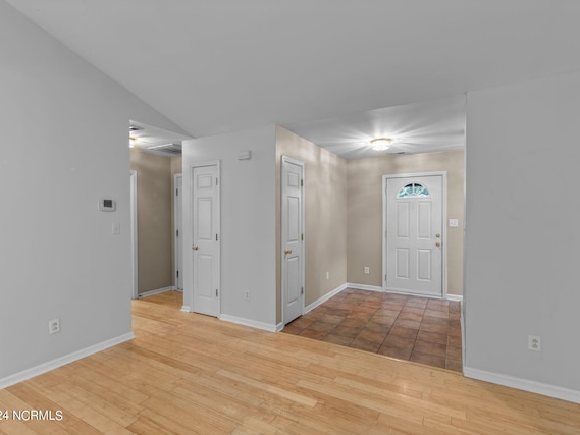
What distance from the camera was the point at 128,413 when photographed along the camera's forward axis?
2122 millimetres

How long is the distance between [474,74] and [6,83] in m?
3.94

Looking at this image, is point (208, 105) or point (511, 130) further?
point (208, 105)

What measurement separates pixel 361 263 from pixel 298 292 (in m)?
2.09

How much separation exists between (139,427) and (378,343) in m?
2.37

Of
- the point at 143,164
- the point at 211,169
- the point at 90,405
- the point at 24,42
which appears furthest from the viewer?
the point at 143,164

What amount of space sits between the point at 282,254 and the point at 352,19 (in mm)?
2526

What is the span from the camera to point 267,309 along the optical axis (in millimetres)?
3620

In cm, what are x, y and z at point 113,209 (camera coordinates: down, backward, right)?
(-9, -331, -196)

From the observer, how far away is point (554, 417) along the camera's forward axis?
2.03 m

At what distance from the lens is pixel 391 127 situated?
12.1ft

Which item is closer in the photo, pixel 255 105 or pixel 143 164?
pixel 255 105

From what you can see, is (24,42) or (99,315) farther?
(99,315)

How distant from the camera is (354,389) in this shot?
93.3 inches

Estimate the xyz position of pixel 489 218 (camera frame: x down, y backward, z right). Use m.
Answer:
(0.01, -2.53, 1.77)

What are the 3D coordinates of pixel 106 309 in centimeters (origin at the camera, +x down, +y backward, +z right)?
(100, -324, -199)

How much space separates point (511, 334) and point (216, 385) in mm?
2534

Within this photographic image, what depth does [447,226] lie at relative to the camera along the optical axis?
498 cm

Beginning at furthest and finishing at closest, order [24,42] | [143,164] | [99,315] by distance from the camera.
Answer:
[143,164] → [99,315] → [24,42]

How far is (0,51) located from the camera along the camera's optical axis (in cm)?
250

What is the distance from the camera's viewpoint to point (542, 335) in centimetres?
233

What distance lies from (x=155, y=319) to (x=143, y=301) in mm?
1065

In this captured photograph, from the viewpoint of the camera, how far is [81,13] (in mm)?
2566
